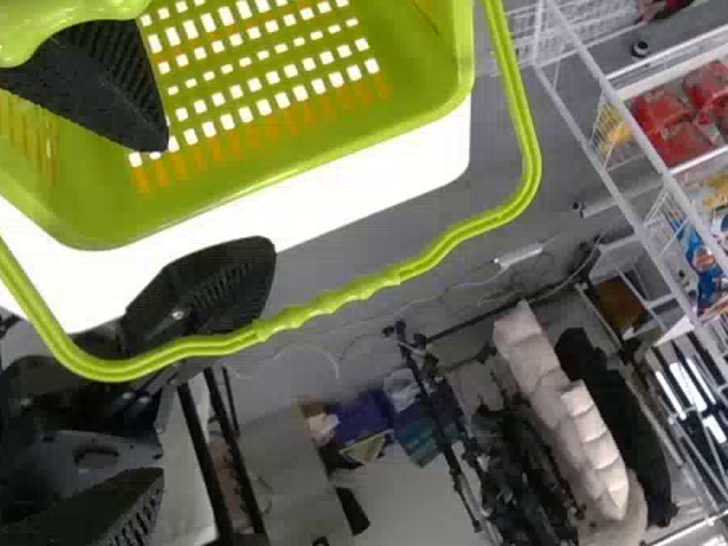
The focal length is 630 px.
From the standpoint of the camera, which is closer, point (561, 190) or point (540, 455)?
point (561, 190)

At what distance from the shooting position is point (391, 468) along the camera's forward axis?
15.907 ft

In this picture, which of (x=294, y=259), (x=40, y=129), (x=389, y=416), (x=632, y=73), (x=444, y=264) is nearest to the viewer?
(x=40, y=129)

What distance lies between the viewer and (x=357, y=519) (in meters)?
4.714

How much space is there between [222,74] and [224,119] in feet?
0.095

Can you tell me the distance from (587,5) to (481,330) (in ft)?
7.661

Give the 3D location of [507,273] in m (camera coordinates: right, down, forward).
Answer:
(0.769, 0.006, 3.347)

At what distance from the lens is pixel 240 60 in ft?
1.344

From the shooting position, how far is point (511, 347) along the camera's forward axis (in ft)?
10.577

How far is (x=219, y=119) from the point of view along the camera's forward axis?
401 millimetres

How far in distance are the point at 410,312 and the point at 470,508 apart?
1115mm

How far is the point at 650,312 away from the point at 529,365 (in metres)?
0.722

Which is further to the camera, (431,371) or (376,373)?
(376,373)

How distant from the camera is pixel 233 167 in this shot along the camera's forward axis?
1.295 feet

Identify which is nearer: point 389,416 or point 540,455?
point 540,455

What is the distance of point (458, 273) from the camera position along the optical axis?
3139 millimetres

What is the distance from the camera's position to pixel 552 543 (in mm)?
2817

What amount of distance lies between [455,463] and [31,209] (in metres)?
3.261

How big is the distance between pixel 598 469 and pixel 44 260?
2787 mm

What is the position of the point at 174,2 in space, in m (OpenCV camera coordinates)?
(-0.119, -0.171, 0.420)

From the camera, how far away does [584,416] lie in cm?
291.9

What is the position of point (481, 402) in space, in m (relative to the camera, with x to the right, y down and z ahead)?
(0.575, 0.634, 3.028)

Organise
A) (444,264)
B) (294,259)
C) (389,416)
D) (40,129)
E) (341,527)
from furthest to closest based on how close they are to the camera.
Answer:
(389,416) > (341,527) > (444,264) > (294,259) > (40,129)
